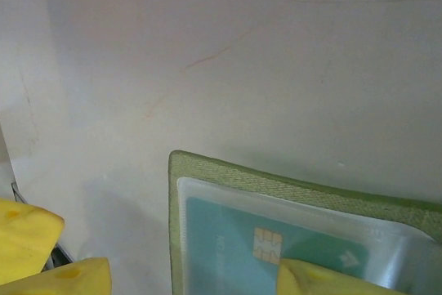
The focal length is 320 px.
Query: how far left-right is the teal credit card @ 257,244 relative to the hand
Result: 0.02 metres right
